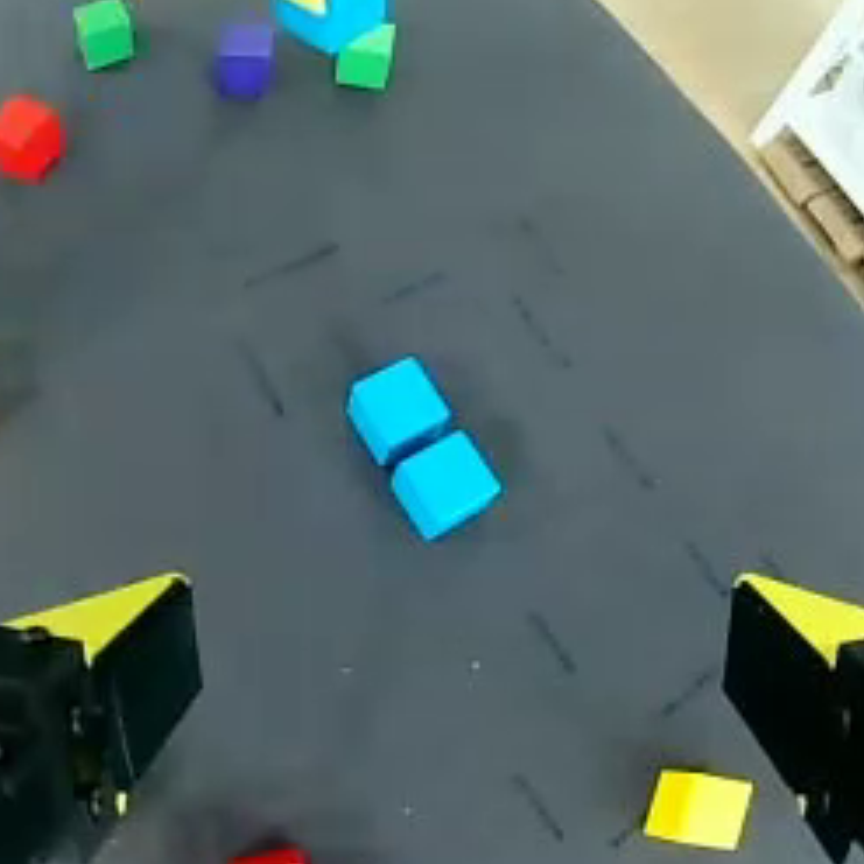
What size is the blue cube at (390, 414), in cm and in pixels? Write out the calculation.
Real size: about 3.6 cm
Edge pixels: (361, 432), (436, 387)
Size in pixels = sqrt((436 - 361)^2 + (432 - 387)^2) = 87 px
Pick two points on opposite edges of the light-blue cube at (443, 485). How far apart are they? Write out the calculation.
Real size: about 3.8 cm
Edge pixels: (404, 510), (484, 460)
Size in pixels = sqrt((484 - 404)^2 + (510 - 460)^2) = 94 px
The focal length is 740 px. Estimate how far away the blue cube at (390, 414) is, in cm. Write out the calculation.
Distance from the camera = focal length * real size / size in pixels = 740 * 3.6 / 87 = 30.6 cm
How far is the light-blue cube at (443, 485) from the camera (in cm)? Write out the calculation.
Distance from the camera = focal length * real size / size in pixels = 740 * 3.8 / 94 = 29.9 cm
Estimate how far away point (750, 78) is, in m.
1.857
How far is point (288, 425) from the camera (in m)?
0.312
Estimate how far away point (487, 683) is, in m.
0.278
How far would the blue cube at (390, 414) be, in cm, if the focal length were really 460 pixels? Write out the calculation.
Distance from the camera = focal length * real size / size in pixels = 460 * 3.6 / 87 = 19.0 cm
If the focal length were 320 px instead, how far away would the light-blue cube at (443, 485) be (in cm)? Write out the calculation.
Distance from the camera = focal length * real size / size in pixels = 320 * 3.8 / 94 = 12.9 cm
